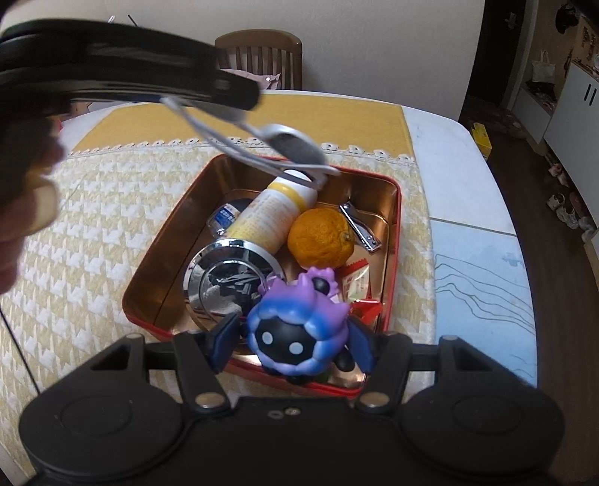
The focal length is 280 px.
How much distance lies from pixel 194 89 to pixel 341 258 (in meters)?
0.163

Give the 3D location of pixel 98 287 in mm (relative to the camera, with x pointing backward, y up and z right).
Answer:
(-256, -36, -218)

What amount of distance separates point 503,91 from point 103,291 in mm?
3272

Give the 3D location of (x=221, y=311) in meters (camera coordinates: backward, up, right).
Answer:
(-0.184, -0.039, -0.049)

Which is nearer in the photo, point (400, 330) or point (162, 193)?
point (400, 330)

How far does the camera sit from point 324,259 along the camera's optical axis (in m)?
0.209

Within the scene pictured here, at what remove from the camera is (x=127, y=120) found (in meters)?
0.479

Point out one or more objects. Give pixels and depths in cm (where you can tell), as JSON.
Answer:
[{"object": "nail clipper", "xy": [362, 227], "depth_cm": 26.8}, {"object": "red tin", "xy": [397, 209], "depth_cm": 21.0}, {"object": "chrome disc", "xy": [224, 276], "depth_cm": 18.6}, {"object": "snack packet", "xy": [358, 285], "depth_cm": 21.0}, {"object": "white table", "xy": [442, 148], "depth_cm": 35.8}, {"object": "sunglasses", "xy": [295, 143]}]

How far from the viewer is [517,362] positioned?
187mm

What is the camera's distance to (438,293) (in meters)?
0.236

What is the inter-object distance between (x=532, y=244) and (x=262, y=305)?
1.675 metres

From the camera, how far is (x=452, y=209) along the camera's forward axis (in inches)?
11.46

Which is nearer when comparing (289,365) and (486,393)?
(486,393)

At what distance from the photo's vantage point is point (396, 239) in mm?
192

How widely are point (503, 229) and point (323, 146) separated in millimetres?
261

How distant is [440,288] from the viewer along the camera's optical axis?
239mm

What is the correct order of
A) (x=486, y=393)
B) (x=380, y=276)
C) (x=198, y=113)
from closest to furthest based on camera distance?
1. (x=486, y=393)
2. (x=380, y=276)
3. (x=198, y=113)

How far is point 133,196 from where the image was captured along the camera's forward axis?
33.1cm
